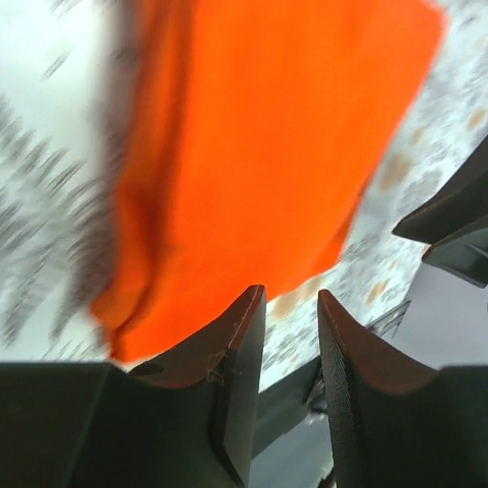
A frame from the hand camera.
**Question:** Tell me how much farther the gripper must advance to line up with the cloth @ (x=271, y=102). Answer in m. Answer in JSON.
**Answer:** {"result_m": 0.088}

